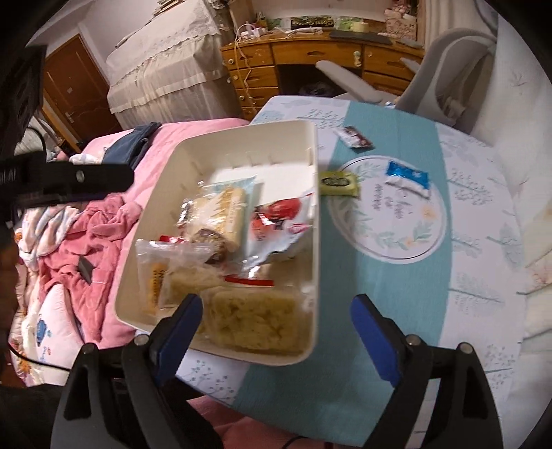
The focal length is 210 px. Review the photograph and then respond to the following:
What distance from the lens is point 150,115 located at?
1.38 meters

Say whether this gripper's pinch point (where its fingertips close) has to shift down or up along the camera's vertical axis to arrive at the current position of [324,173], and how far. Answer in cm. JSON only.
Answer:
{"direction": "up", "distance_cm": 13.8}

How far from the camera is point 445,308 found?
0.21m

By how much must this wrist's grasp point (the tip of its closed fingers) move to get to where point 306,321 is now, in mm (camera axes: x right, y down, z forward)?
(30, 50, 78)

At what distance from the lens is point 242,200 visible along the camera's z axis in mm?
316

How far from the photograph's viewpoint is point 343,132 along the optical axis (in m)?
0.36

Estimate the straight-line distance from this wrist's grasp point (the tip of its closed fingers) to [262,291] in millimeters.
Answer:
79

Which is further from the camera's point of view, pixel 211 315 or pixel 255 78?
pixel 255 78

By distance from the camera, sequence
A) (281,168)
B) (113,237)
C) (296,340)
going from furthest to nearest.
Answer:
(113,237)
(281,168)
(296,340)

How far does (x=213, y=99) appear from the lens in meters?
1.17

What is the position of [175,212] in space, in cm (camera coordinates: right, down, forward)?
(-17.3, -4.3, 32.8)

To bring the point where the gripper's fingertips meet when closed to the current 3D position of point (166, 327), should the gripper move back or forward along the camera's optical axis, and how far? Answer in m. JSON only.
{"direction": "back", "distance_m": 0.049}

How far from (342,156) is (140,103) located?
1905mm

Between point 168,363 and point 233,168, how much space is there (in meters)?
0.37

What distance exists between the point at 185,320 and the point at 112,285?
0.62 m

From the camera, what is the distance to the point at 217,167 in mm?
386

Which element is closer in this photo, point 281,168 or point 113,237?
point 281,168

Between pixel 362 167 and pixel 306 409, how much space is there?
1.234 ft

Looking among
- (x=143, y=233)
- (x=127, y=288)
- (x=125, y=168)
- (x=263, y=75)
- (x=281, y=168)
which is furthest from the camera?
(x=263, y=75)

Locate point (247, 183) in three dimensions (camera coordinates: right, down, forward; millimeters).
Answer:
(-48, -90, 338)

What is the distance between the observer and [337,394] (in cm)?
19.6

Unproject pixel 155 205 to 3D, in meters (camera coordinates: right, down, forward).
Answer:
(-0.188, -0.050, 0.286)

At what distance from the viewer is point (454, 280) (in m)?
0.22

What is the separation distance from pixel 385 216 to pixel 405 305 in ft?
0.44

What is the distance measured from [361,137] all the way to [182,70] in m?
1.37

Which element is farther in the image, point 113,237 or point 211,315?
point 113,237

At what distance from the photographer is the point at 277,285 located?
0.857 ft
